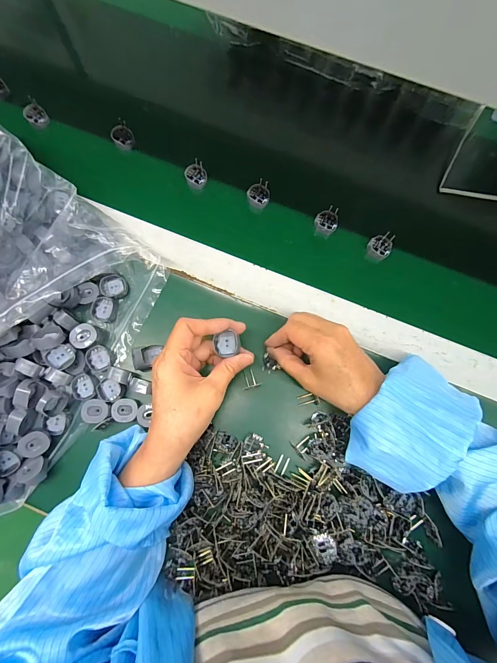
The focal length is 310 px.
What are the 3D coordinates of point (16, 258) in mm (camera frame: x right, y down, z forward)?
(-243, -76, 326)

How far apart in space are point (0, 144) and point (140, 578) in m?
0.455

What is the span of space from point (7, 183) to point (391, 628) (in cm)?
52.7

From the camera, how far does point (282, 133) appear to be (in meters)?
0.584

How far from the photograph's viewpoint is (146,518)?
0.246 m

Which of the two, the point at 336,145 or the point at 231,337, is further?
the point at 336,145

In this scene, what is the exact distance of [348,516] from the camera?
30.5cm

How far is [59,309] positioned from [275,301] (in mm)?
244

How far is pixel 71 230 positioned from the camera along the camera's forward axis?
1.071 feet

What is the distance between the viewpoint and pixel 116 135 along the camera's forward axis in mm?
415

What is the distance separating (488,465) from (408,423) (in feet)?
0.270

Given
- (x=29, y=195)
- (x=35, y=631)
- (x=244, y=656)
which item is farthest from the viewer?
(x=29, y=195)

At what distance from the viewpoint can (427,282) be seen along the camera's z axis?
15.99 inches

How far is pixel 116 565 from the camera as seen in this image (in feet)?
0.905

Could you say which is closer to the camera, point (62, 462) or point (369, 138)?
point (62, 462)

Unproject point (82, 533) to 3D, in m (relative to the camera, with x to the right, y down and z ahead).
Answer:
(-0.144, 0.175, 0.269)

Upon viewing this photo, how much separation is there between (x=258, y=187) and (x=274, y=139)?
0.857 ft

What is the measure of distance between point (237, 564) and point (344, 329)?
26.4cm

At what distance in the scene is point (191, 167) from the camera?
1.342ft

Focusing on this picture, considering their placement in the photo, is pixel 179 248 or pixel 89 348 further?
pixel 179 248

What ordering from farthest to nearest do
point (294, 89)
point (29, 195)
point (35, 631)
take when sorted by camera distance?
point (294, 89) > point (29, 195) > point (35, 631)

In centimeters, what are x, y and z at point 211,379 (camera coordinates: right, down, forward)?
(-3.4, 4.5, 29.1)

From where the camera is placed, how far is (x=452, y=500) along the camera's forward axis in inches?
11.64
